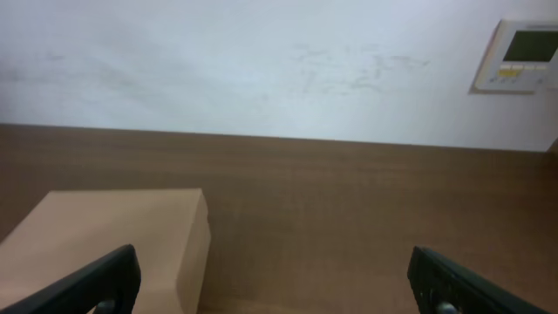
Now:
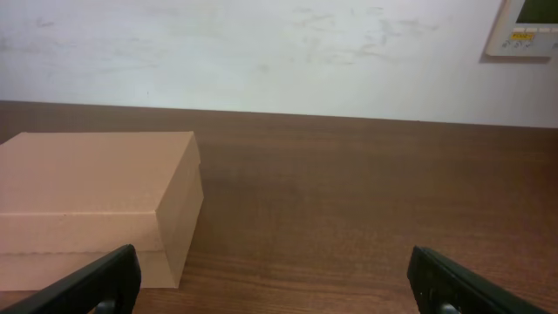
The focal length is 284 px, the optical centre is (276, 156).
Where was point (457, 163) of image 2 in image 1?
[442, 195]
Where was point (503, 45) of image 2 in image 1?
[491, 80]
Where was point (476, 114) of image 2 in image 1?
[465, 139]
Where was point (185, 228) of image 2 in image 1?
[197, 278]
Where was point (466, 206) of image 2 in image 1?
[446, 244]
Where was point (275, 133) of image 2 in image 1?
[274, 161]
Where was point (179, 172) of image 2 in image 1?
[191, 236]
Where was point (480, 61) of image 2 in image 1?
[469, 93]
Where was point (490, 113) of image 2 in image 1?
[478, 138]
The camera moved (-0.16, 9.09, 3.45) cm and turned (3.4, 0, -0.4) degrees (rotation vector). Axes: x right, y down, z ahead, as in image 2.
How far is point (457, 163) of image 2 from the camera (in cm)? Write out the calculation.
Same point in image 1: (442, 195)
Lens distortion: small
Corrected for the turn = (442, 195) rotated by (-3.4, 0, 0.4) degrees = (443, 214)
Disparity in y = 214 - 163 = 51 px
Pixels from centre = 214 - 156 = 58 px
Depth = (focal length × move down - pixels from centre × move ahead) / disparity = (284 × 9.09 - 58 × 3.45) / 51 = (2581.56 - 200.1) / 51 = 2381.46 / 51 = 46.7 cm
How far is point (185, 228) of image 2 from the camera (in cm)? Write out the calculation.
Same point in image 1: (197, 278)
Lens distortion: small
Corrected for the turn = (197, 278) rotated by (-3.4, 0, 0.4) degrees = (194, 298)
Disparity in y = 298 - 228 = 70 px
Pixels from centre = 298 - 156 = 142 px
Depth = (focal length × move down - pixels from centre × move ahead) / disparity = (284 × 9.09 - 142 × 3.45) / 70 = (2581.56 - 489.9) / 70 = 2091.66 / 70 = 29.9 cm
